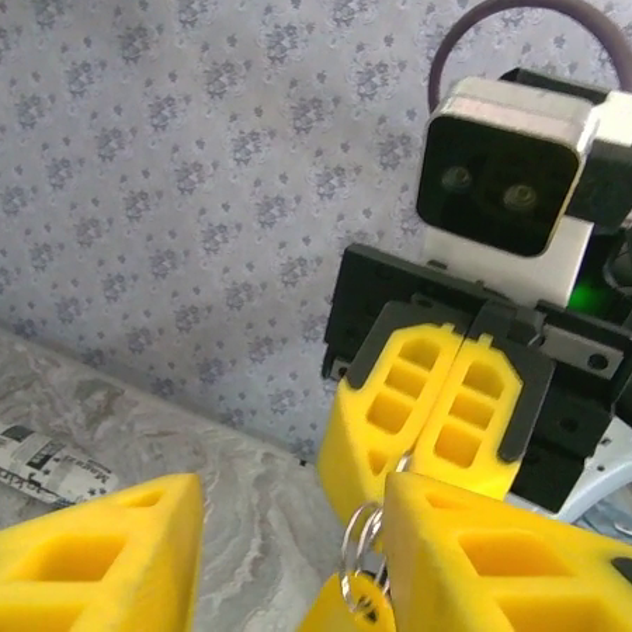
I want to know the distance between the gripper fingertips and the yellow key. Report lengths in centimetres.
I estimate 4.5 centimetres.
